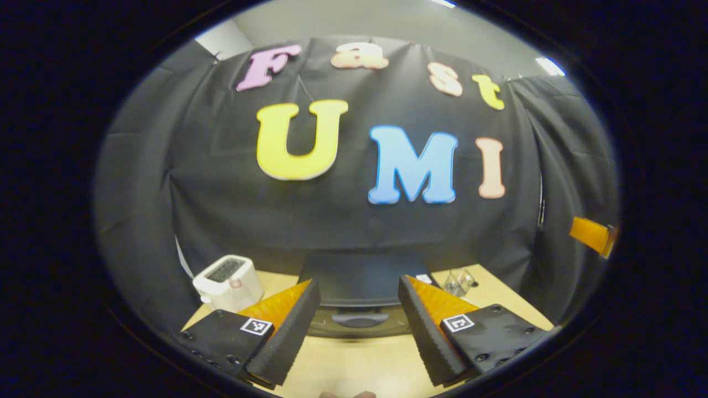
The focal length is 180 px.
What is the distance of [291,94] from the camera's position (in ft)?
1.922

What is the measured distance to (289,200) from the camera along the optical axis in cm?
65.1

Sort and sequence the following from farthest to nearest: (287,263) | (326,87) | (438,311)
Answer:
1. (287,263)
2. (326,87)
3. (438,311)

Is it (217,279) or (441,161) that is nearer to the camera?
(217,279)

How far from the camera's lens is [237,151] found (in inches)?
23.34

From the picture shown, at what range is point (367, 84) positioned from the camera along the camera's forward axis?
60.1cm

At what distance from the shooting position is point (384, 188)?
668 mm

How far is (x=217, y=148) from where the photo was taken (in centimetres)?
57.7

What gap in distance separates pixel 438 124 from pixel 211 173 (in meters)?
1.038

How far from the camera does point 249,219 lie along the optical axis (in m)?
0.656

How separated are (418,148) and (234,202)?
2.673 ft

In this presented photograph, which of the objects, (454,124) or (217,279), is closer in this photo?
(217,279)

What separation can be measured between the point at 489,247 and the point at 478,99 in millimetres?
914

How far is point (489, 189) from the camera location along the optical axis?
2.251 feet

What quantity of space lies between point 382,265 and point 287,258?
0.459m

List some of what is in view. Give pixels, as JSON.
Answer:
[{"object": "wooden table", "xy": [359, 365]}]

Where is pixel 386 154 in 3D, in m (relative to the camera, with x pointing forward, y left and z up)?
(0.642, -0.122, 0.208)

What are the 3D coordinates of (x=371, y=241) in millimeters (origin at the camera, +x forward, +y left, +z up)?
(706, -71, -183)
